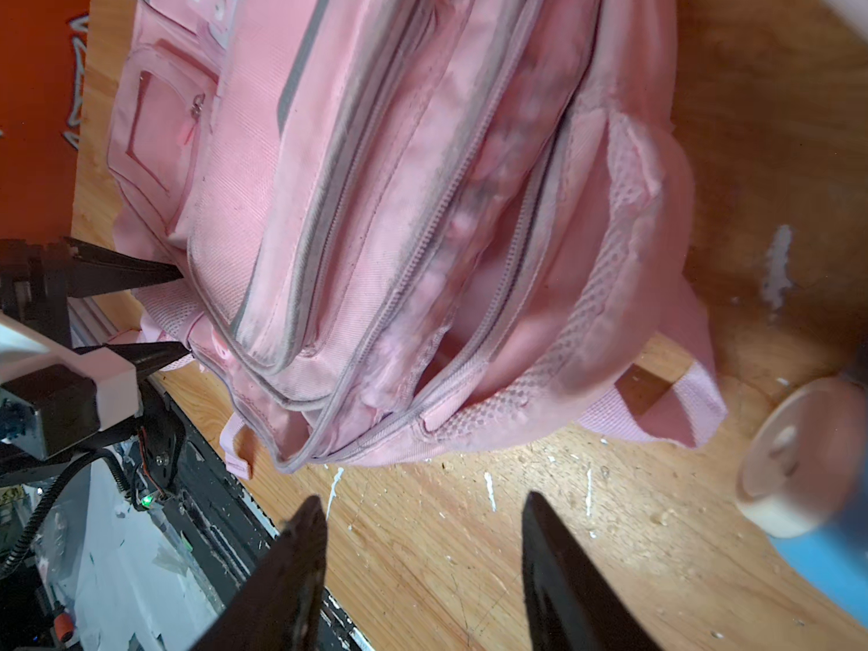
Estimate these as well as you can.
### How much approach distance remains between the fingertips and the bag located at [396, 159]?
3.6 inches.

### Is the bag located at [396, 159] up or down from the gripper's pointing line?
Up.

